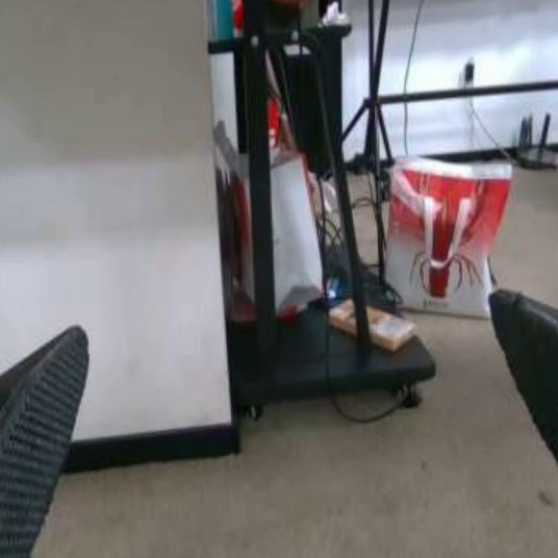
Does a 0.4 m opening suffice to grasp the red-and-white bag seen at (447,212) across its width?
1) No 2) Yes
2)
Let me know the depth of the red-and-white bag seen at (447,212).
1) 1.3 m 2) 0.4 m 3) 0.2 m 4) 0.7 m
1)
